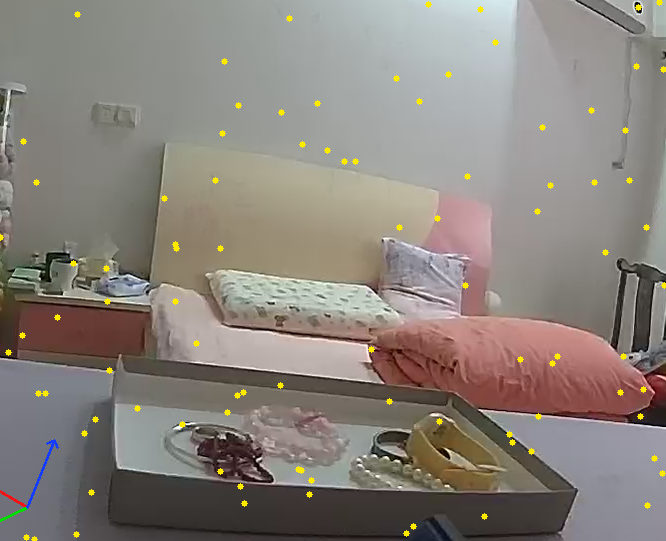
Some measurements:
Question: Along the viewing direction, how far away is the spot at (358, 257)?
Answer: 2.54 metres

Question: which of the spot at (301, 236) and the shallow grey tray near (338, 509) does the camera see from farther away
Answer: the spot at (301, 236)

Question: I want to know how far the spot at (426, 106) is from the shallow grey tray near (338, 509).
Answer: 2.51 metres

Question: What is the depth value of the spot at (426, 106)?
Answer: 2.65 metres

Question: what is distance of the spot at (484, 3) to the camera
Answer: 2.70 metres

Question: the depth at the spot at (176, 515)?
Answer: 0.31 metres

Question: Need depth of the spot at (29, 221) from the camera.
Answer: 2.13 metres

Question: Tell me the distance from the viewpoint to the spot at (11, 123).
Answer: 1.96 metres

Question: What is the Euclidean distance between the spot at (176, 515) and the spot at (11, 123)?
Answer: 2.07 metres

